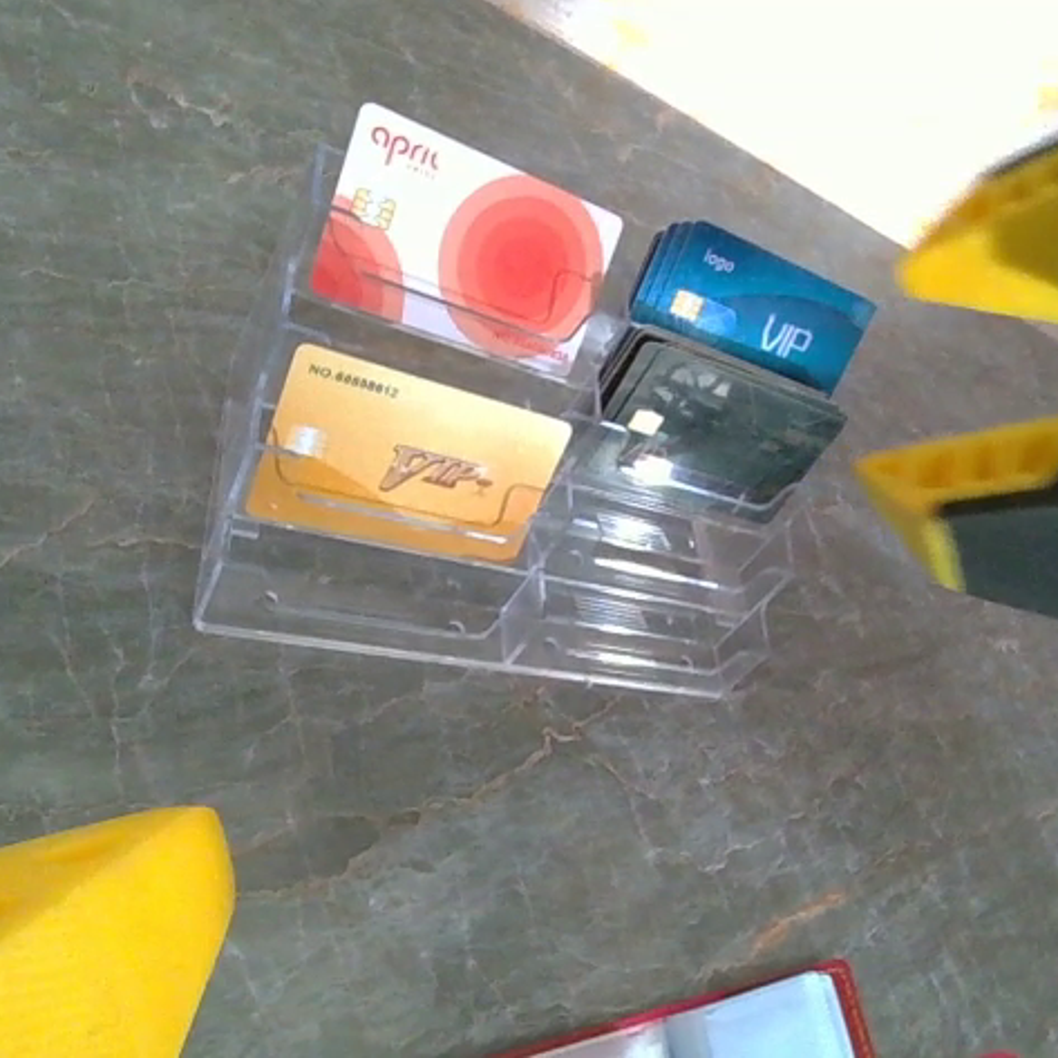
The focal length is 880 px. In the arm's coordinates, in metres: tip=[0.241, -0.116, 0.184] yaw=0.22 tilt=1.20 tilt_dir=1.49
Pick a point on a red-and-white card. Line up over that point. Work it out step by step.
Red-and-white card: at (464, 253)
Where the gripper would land: (228, 1031)
Gap right in the picture ≈ -0.007 m, ignoring height (the point only appears right of the landing spot because of the viewpoint)
Gap up in the picture ≈ 0.193 m
Picture right, in the arm's axes = (cos(yaw), sin(yaw)) = (cos(0.22), sin(0.22)) = (0.976, 0.218)
Picture up, in the arm's axes = (-sin(yaw), cos(yaw)) = (-0.218, 0.976)
Move = gap right · picture right + gap up · picture up = -0.007 · (0.976, 0.218) + 0.193 · (-0.218, 0.976) = (-0.049, 0.187) m
Goal = tip + move = (0.241, -0.116) + (-0.049, 0.187) = (0.192, 0.071) m
Length of the move = √((-0.049)² + 0.187²) = 0.193 m
Lined up to begin with (within 0.02 m)? 0.193 ≥ 0.02, so no
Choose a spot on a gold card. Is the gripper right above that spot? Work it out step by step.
Gold card: at (408, 466)
Where the gripper would land: (228, 1031)
Gap right in the picture ≈ 0.001 m
Gap up in the picture ≈ 0.143 m
Picture right, in the arm's axes = (cos(yaw), sin(yaw)) = (cos(0.22), sin(0.22)) = (0.976, 0.218)
Picture up, in the arm's axes = (-sin(yaw), cos(yaw)) = (-0.218, 0.976)
Move = gap right · picture right + gap up · picture up = 0.001 · (0.976, 0.218) + 0.143 · (-0.218, 0.976) = (-0.030, 0.140) m
Goal = tip + move = (0.241, -0.116) + (-0.030, 0.140) = (0.211, 0.024) m
Length of the move = √((-0.030)² + 0.140²) = 0.143 m
Lined up (within 0.02 m)? 0.143 ≥ 0.02, so no
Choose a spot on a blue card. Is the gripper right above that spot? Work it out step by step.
Blue card: at (754, 309)
Where the gripper would land: (228, 1031)
Gap right in the picture ≈ 0.090 m
Gap up in the picture ≈ 0.214 m
Picture right, in the arm's axes = (cos(yaw), sin(yaw)) = (cos(0.22), sin(0.22)) = (0.976, 0.218)
Picture up, in the arm's axes = (-sin(yaw), cos(yaw)) = (-0.218, 0.976)
Move = gap right · picture right + gap up · picture up = 0.090 · (0.976, 0.218) + 0.214 · (-0.218, 0.976) = (0.041, 0.228) m
Goal = tip + move = (0.241, -0.116) + (0.041, 0.228) = (0.282, 0.112) m
Length of the move = √(0.041² + 0.228²) = 0.232 m
Lined up (within 0.02 m)? 0.232 ≥ 0.02, so no
